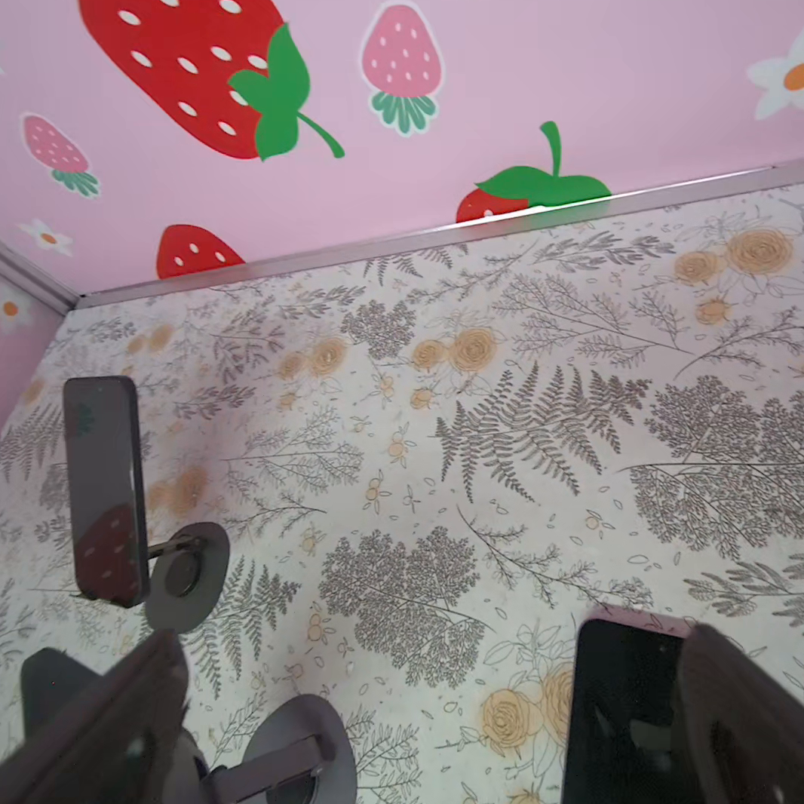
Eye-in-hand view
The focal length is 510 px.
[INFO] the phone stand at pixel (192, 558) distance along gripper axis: 25.2cm.
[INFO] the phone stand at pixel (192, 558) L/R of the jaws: Left.
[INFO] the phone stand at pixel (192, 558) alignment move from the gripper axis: 20.4cm left, 23.3cm down.
